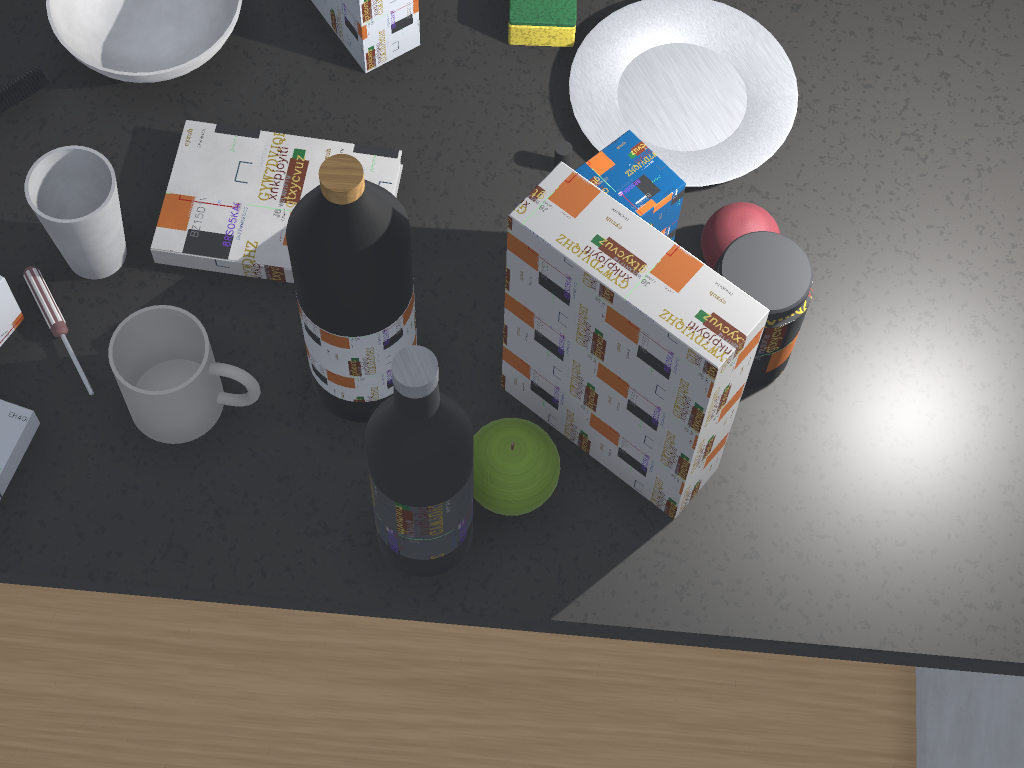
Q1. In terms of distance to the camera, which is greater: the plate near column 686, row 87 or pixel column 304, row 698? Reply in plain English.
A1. Checking the plate near column 686, row 87 against pixel column 304, row 698, the farther from the camera turns out to be pixel column 304, row 698.

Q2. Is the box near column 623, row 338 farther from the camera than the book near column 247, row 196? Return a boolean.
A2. False

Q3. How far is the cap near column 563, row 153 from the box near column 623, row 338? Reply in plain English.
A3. Going straight from the cap near column 563, row 153 to the box near column 623, row 338 covers 0.34 m.

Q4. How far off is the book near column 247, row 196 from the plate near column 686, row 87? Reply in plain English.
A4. As the crow flies, the plate near column 686, row 87 to the book near column 247, row 196 is 0.40 m.

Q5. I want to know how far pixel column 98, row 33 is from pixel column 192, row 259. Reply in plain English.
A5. A string stretched from pixel column 98, row 33 to pixel column 192, row 259 would measure 0.26 m.

